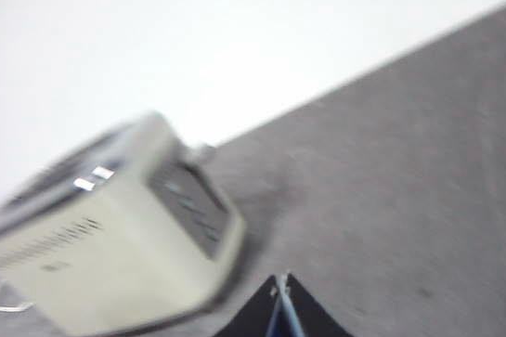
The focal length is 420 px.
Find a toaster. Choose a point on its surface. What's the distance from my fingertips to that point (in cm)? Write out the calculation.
Where the fingertips would meet: pixel (284, 305), depth ≈ 12.3 cm
Toaster: pixel (117, 239), depth ≈ 37.1 cm
Forward = object depth - fingertip depth = 37.1 - 12.3 = 24.8 cm
Right of the fingertips ≈ -14.6 cm
Down from the fingertips ≈ 0.1 cm
Distance = √(forward² + right² + down²) = √(24.8² + (-14.6)² + 0.1²) = 28.8 cm
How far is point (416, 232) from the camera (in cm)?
36.5
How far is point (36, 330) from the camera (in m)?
0.61
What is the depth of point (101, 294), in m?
0.42
